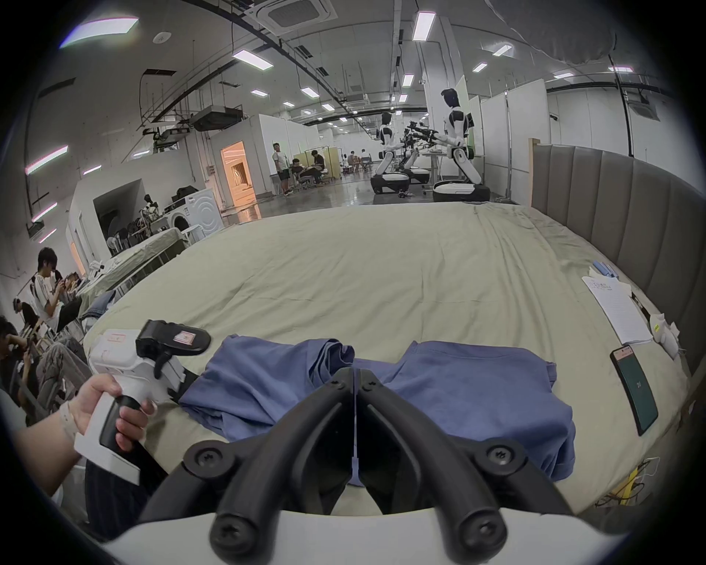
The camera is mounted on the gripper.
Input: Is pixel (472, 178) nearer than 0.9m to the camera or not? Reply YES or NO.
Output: NO.
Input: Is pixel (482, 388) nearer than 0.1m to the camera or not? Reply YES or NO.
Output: NO.
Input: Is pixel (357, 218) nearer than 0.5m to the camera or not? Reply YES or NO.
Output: NO.
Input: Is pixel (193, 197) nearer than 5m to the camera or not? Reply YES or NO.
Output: YES.
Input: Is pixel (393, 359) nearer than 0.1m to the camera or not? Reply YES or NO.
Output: NO.
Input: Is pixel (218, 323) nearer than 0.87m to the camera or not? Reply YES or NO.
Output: YES.
